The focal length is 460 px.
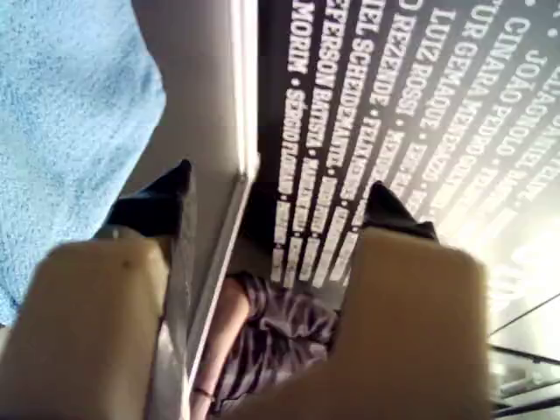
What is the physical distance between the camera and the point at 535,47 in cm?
57.0

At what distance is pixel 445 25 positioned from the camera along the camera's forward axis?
57.6cm

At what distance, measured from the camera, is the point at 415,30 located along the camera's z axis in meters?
0.592

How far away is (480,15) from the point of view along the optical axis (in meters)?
0.553

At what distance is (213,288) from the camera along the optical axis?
2.389 feet

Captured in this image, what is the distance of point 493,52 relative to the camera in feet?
1.939
